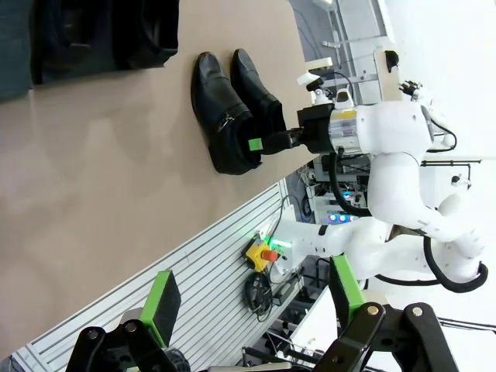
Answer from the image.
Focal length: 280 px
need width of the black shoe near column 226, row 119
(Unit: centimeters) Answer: 10.2 cm, roughly.
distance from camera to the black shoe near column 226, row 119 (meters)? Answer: The depth is 0.547 m.
